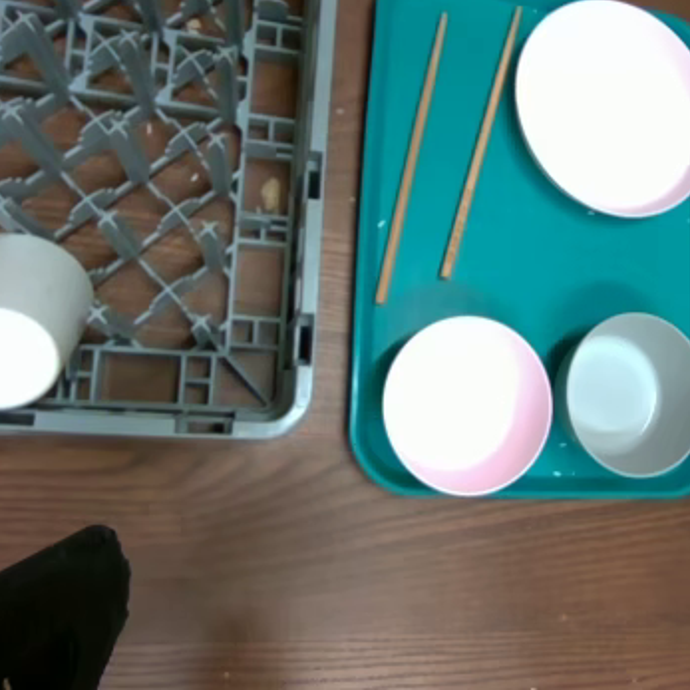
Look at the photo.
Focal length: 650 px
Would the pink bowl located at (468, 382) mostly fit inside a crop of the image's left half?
no
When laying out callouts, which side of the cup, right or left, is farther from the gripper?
left
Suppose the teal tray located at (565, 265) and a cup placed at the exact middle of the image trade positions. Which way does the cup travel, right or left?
right
